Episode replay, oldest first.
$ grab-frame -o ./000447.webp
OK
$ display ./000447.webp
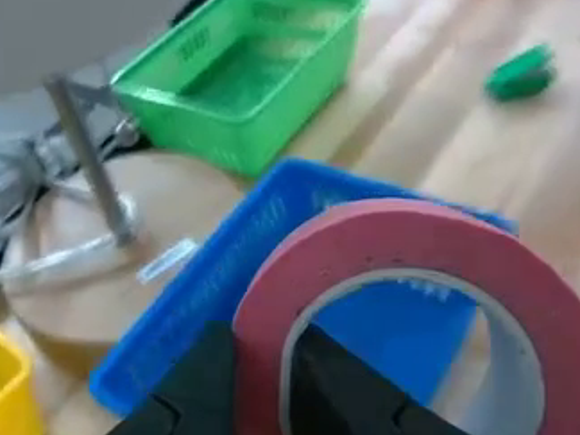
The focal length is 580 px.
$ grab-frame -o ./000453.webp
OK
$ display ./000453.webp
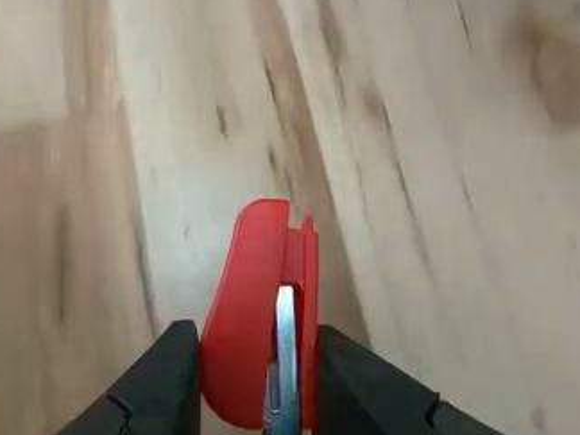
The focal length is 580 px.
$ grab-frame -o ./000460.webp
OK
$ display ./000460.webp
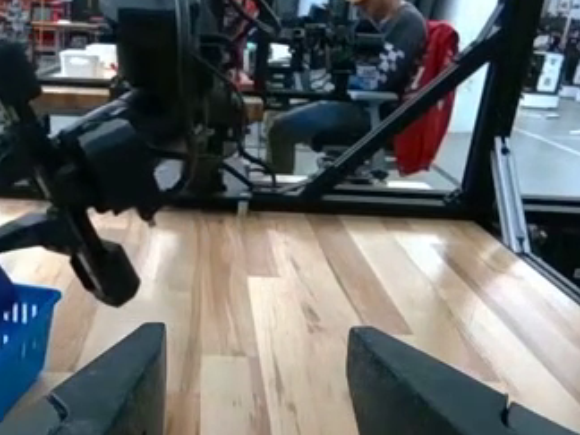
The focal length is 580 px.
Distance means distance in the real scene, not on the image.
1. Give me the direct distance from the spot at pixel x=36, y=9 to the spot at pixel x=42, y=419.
I get 3905 mm.
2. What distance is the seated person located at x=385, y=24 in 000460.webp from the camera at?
Estimated at 2510 mm.
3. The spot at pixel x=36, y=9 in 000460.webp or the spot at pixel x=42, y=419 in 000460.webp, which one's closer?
Looks like the spot at pixel x=42, y=419 in 000460.webp.
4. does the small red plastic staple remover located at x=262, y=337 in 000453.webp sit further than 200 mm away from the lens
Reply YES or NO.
NO
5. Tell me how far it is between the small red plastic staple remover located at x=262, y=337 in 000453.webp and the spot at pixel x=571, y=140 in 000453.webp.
That's roughly 102 mm.
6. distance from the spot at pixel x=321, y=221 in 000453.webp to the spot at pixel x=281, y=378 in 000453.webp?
Roughly 52 mm in a straight line.
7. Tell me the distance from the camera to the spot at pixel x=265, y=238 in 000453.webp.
The camera is 103 mm from the spot at pixel x=265, y=238 in 000453.webp.
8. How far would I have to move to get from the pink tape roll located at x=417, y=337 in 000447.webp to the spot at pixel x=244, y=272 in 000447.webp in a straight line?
The distance is about 87 mm.
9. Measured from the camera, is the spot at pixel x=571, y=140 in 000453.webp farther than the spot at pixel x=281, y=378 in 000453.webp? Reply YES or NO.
YES
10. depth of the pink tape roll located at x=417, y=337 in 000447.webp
Around 280 mm.
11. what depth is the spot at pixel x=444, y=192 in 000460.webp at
868 mm, roughly.
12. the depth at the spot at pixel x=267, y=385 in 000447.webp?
Around 94 mm.
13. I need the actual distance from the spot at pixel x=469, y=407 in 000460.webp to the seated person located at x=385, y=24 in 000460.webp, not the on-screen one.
Around 2590 mm.
